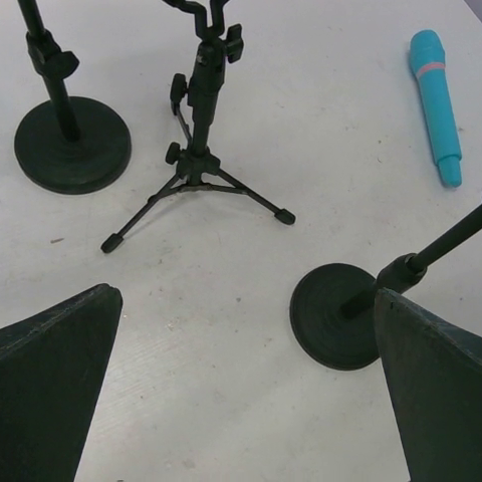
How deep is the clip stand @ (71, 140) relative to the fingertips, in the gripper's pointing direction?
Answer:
277mm.
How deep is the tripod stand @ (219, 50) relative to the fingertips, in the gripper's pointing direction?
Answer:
211mm.
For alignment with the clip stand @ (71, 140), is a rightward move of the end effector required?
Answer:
No.
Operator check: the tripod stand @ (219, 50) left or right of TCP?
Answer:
Left.
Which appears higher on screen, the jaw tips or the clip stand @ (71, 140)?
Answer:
The clip stand @ (71, 140).
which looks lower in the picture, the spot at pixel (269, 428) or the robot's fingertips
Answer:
The spot at pixel (269, 428).
